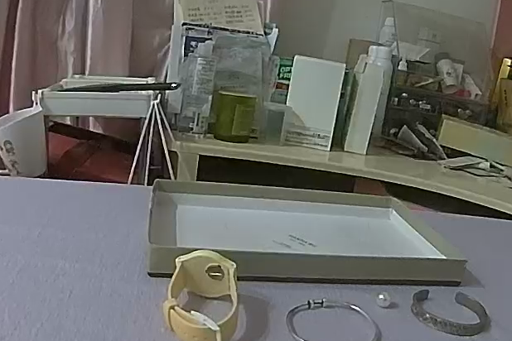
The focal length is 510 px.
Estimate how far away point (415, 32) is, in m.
1.272
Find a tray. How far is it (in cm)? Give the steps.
Pixel: (279, 235)
Endpoints: (149, 227), (446, 242)
Span in the image = √((446 − 149)² + (242 − 227)²) = 297 px
Physical span ≈ 30.9 cm
Depth = focal length × physical span / span in the image = 510 × 30.9 / 297 = 53.1 cm
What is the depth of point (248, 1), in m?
1.055
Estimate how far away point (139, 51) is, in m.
1.147
